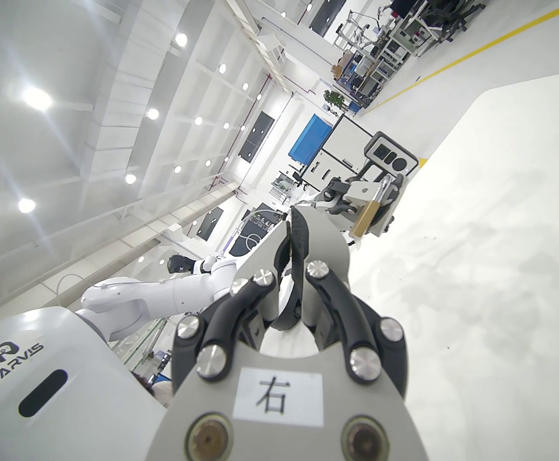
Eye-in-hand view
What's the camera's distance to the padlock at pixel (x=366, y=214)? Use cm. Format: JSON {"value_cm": 17.0}
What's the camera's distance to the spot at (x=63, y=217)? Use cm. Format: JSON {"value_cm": 311.9}
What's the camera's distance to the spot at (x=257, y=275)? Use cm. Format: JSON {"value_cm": 8.7}
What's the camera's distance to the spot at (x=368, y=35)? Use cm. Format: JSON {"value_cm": 492.9}
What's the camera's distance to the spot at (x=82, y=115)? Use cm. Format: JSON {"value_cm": 272.7}
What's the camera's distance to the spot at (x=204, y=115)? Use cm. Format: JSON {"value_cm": 491.1}
